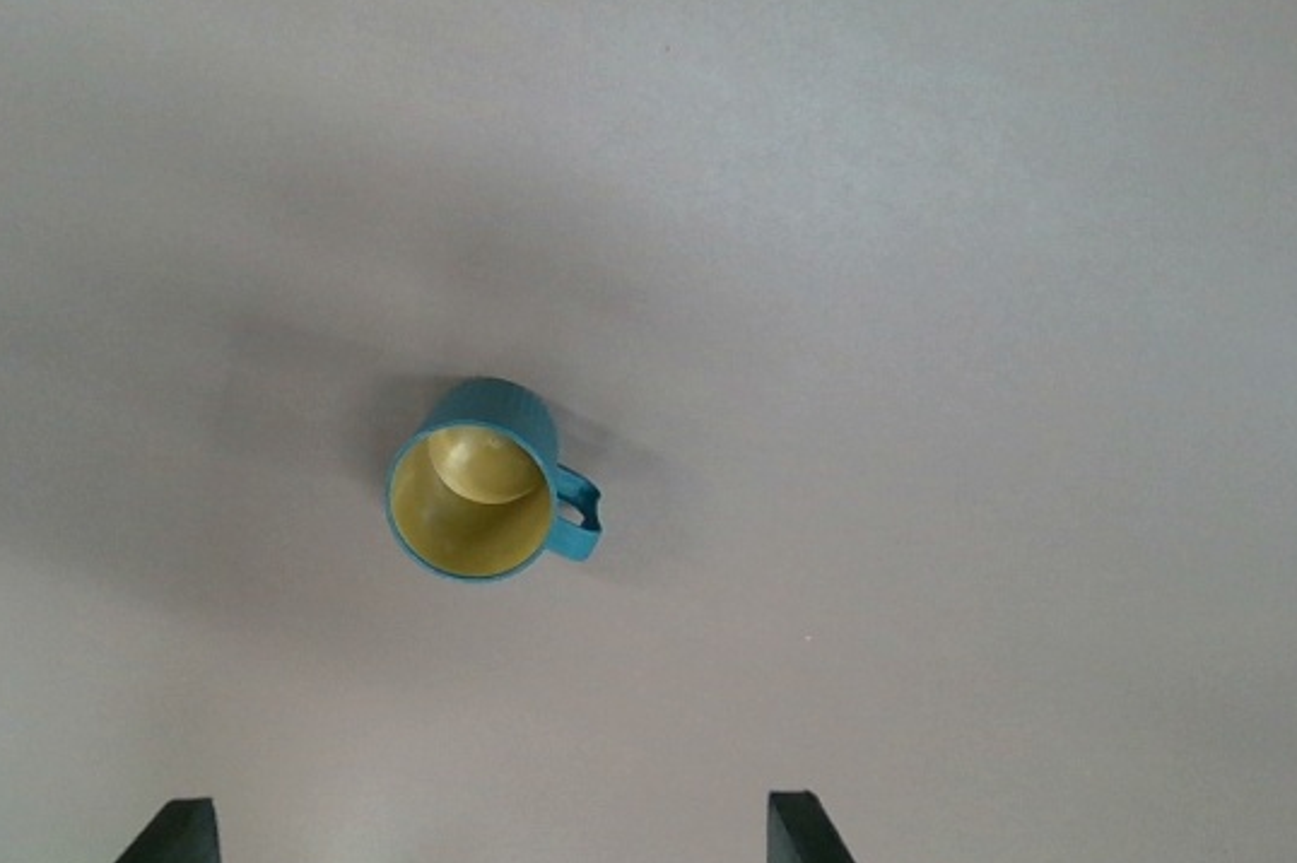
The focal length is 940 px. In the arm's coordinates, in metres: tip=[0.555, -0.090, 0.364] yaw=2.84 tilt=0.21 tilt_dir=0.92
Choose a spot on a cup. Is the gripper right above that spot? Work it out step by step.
Cup: pixel (483, 490)
Going straight down, the gripper lands at: (577, 376)
Gap right in the image: about -0.052 m
Gap up in the image: about -0.063 m
Image right, in the arm's axes = (cos(yaw), sin(yaw)) = (cos(2.84), sin(2.84)) = (-0.955, 0.297)
Image up, in the arm's axes = (-sin(yaw), cos(yaw)) = (-0.297, -0.955)
Move = gap right * image right + gap up * image up = -0.052 * (-0.955, 0.297) + (-0.063) * (-0.297, -0.955) = (0.068, 0.045) m
Target = tip + move = (0.555, -0.090) + (0.068, 0.045) = (0.623, -0.045) m
Length of the move = sqrt(0.068^2 + 0.045^2) = 0.082 m
Lined up (within 0.02 m)? 0.082 >= 0.02, so no
